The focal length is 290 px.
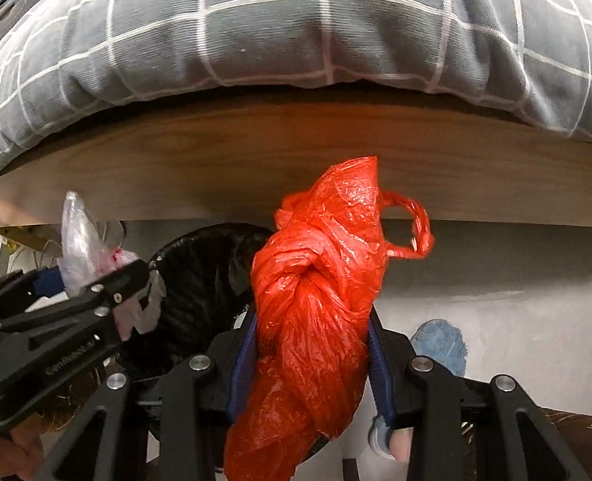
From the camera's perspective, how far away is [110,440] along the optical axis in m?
0.042

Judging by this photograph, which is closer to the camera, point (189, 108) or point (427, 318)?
point (189, 108)

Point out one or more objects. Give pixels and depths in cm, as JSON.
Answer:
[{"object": "knotted red plastic bag", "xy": [321, 308], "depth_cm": 9.3}, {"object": "blue slipper", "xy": [442, 345], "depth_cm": 42.1}]

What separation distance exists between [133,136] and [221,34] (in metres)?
0.122

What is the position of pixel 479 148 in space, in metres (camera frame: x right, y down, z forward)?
(0.124, -0.063, 0.158)

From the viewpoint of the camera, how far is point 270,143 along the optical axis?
0.592ft

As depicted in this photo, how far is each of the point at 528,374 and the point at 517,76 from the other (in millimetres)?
626

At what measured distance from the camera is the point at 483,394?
60mm

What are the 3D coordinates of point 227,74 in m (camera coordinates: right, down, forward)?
(-0.030, -0.070, 0.104)

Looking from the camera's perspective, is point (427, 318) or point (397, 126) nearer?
point (397, 126)

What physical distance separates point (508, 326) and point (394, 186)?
471 mm

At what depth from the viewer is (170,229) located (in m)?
0.607

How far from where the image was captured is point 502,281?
0.475 m

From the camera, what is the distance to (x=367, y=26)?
0.081 m

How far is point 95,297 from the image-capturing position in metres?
0.108

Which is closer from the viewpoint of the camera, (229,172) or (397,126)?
(397,126)

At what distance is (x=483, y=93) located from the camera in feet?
0.316

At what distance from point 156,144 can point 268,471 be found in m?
0.204
